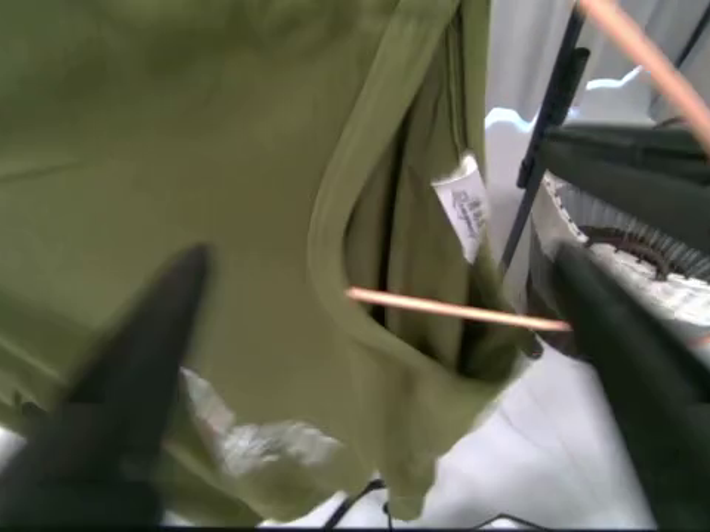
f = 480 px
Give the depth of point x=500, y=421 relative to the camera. 1171 mm
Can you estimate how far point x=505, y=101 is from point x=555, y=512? 1292 mm
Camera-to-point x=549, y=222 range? 995 mm
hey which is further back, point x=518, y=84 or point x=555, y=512 point x=518, y=84
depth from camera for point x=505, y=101 1695 mm
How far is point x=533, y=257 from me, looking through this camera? 1161 mm
